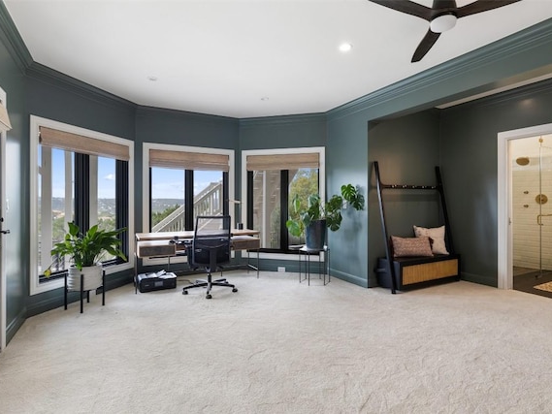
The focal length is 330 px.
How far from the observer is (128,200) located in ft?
15.3

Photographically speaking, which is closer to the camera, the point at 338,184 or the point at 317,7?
the point at 317,7

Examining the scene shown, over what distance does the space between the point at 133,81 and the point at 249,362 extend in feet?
11.0

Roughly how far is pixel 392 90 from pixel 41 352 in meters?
4.32

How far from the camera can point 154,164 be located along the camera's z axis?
4889 mm

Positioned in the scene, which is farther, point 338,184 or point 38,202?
point 338,184

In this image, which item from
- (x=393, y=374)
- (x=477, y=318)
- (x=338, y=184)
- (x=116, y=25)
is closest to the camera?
(x=393, y=374)

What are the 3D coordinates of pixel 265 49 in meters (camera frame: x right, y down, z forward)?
(-0.09, -1.45, 3.00)

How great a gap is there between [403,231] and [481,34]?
2.74 metres

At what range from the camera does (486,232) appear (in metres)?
4.45

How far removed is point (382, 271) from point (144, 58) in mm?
3746

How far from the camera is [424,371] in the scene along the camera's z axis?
2.19 metres

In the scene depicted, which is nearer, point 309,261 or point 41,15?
point 41,15

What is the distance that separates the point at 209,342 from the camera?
2709 millimetres

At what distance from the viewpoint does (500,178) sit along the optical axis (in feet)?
14.0

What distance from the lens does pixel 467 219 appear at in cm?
470

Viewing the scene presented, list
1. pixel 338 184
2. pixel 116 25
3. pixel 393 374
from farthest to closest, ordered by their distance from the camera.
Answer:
pixel 338 184
pixel 116 25
pixel 393 374

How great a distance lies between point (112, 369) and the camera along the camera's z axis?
2.29m

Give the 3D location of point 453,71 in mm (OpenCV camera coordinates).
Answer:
(1786, -1364, 3217)

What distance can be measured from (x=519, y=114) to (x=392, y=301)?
113 inches

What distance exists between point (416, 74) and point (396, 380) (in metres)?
3.06

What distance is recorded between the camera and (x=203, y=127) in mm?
5279

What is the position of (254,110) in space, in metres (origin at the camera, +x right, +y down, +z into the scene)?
(-0.32, -1.48, 4.96)
